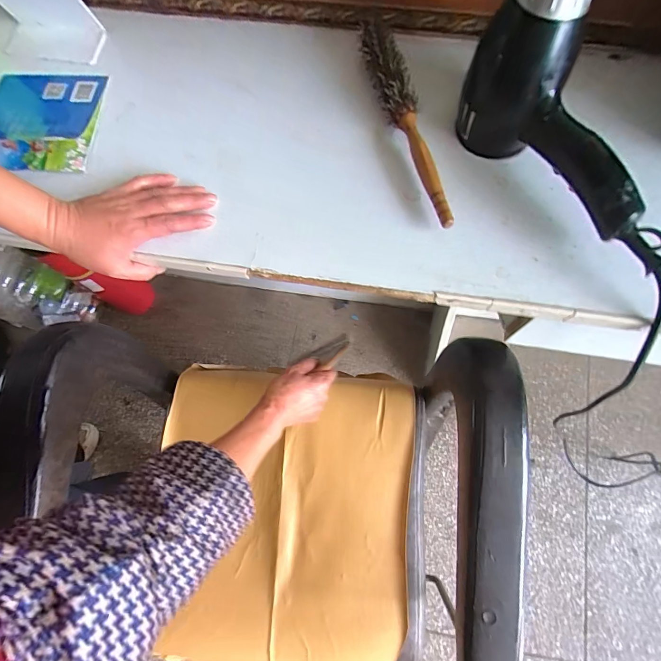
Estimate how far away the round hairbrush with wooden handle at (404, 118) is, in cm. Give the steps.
Opposite edges: (367, 20), (450, 228)
True size ≈ 23.0 cm
Apparent size = √((450 − 367)² + (228 − 20)²) = 224 px
Focal length ≈ 350 px
Depth = focal length × true size / apparent size = 350 × 23.0 / 224 = 35.9 cm
